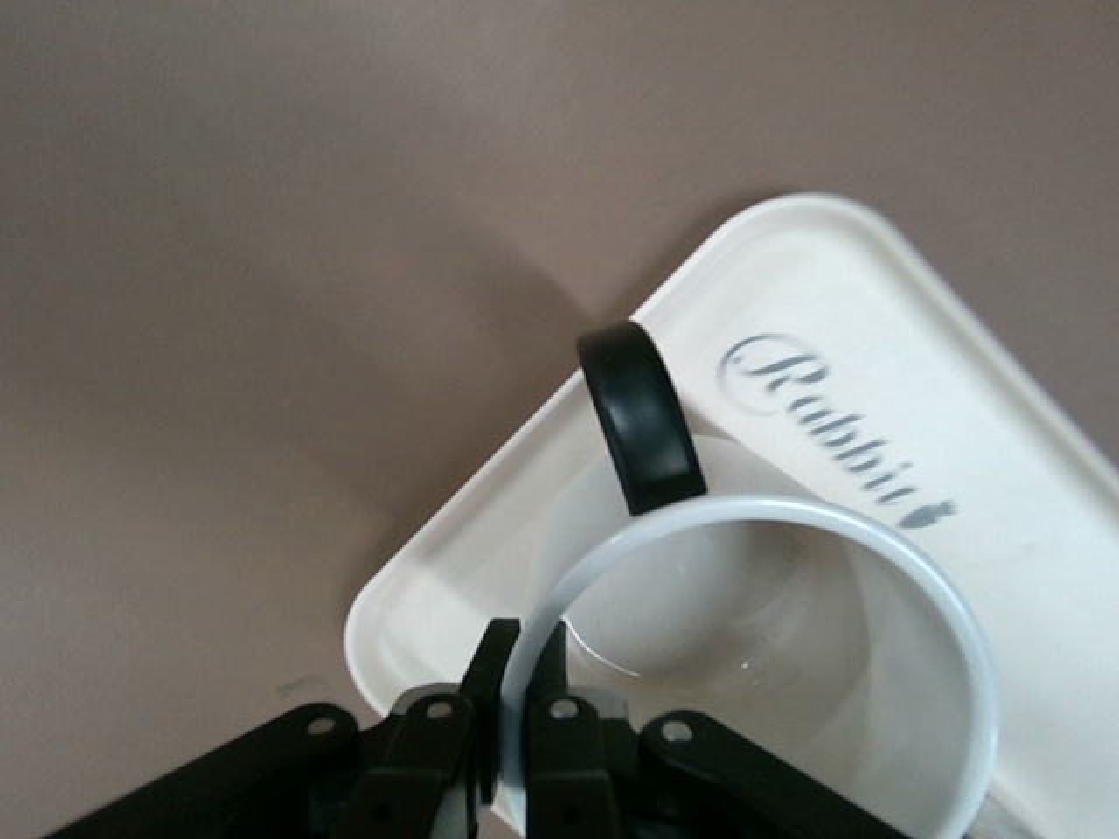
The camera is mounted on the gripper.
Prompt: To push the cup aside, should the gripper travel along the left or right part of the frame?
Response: right

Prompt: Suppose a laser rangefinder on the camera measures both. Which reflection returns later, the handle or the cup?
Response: the cup

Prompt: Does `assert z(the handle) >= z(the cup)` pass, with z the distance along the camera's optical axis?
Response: no

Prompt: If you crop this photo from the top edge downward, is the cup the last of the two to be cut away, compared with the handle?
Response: yes

